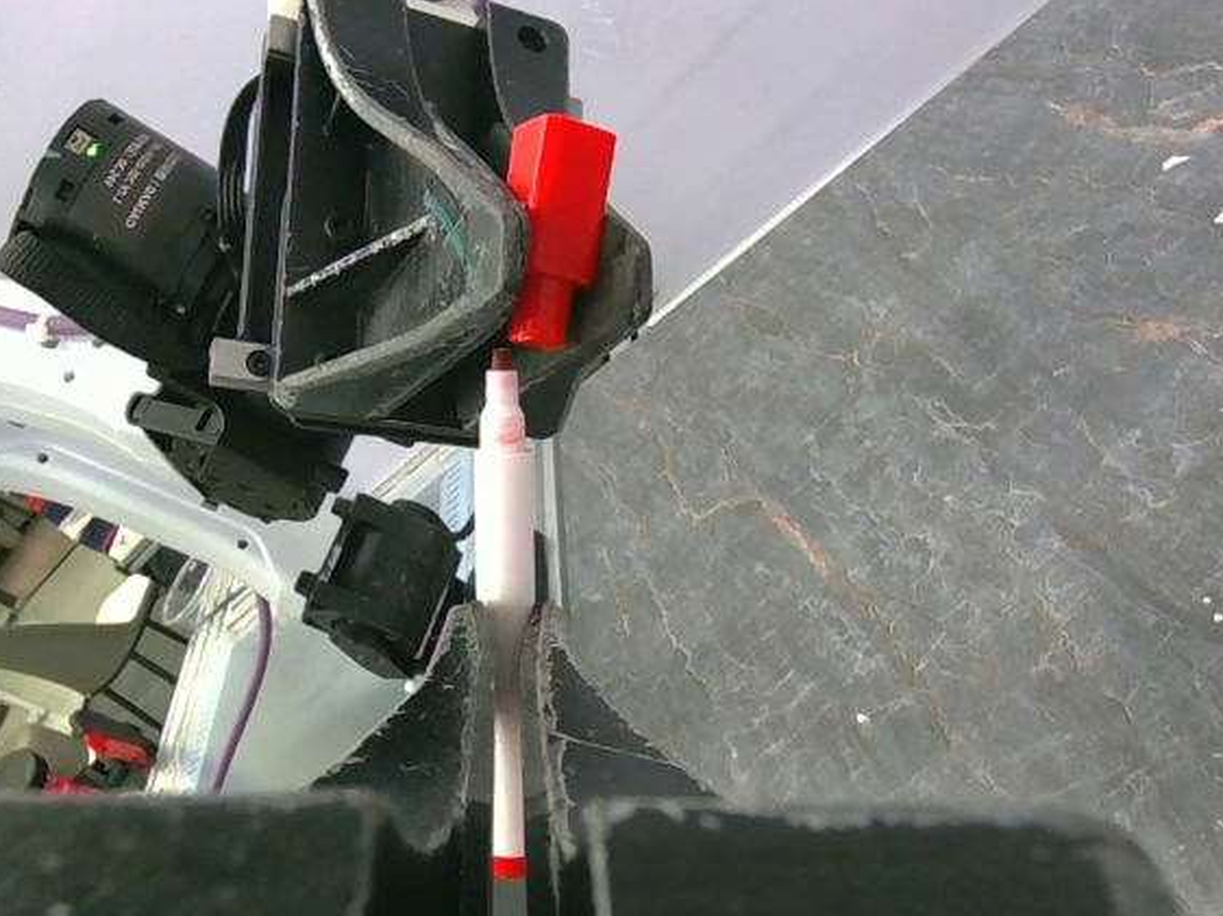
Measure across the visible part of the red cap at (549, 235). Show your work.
Actual size ≈ 3.4 cm
Endpoints: (533, 347), (567, 117)
Size in the image = √((567 - 533)² + (347 - 117)²) = 232 px
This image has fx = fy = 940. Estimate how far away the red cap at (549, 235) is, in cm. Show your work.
Depth = focal length × actual size / size in the image = 940 × 3.4 / 232 = 13.8 cm
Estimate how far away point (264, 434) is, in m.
0.334
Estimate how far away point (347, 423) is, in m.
0.209
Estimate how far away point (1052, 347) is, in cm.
41.7
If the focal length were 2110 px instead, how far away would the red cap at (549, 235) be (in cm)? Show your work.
Depth = focal length × actual size / size in the image = 2110 × 3.4 / 232 = 30.9 cm
